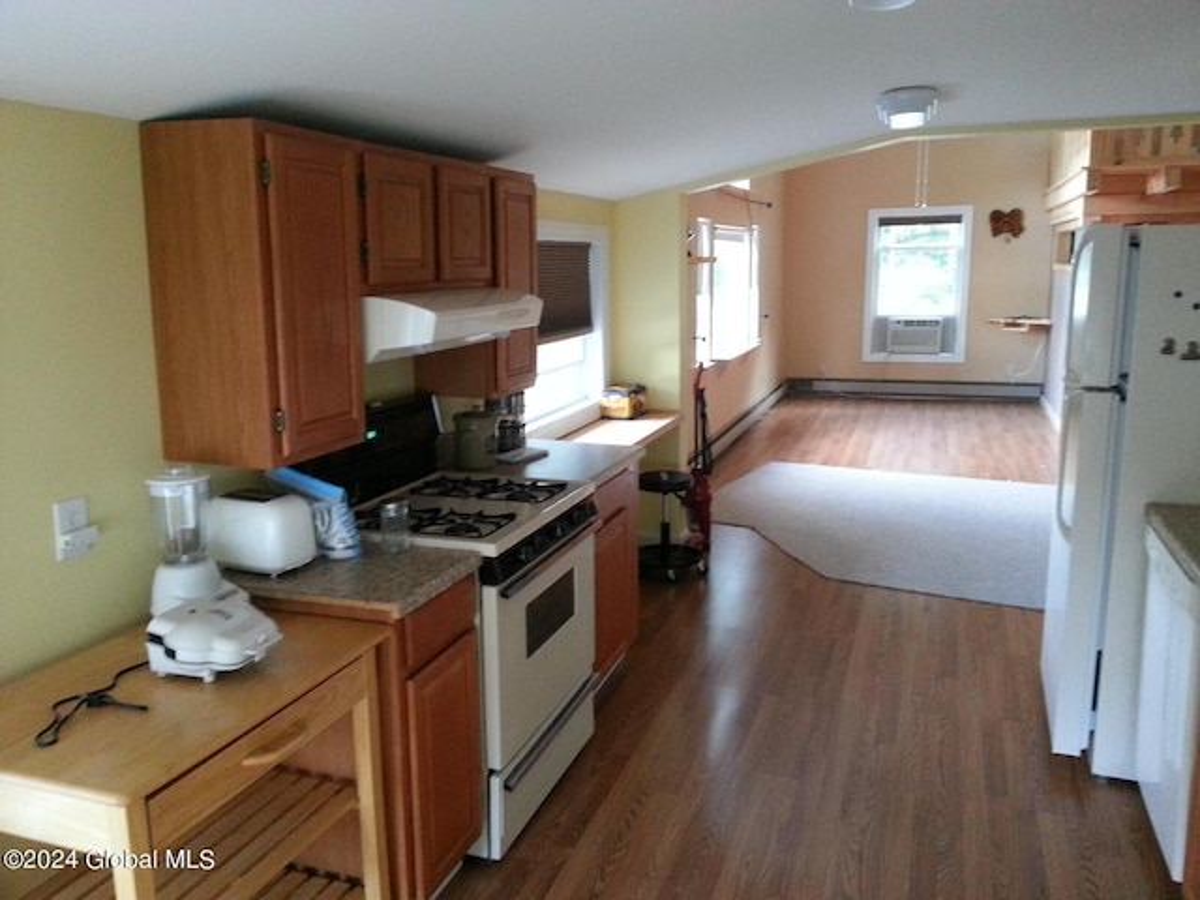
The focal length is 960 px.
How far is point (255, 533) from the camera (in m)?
2.352
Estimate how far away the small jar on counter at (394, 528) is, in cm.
259.0
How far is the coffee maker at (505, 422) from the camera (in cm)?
370.3
